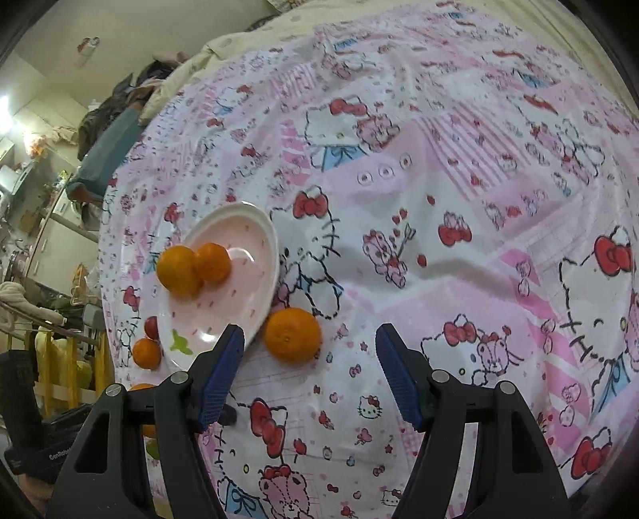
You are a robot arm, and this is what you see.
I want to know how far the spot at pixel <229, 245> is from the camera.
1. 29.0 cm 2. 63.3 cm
1
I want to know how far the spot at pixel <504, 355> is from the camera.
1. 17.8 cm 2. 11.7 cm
2
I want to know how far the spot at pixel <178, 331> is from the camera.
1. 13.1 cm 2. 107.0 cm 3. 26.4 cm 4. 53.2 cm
3
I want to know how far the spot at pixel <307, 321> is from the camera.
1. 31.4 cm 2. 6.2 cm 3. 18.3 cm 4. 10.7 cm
3
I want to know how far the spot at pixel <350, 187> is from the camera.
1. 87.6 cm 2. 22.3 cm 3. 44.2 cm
2
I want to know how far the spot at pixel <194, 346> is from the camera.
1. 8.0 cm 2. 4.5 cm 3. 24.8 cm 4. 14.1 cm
3
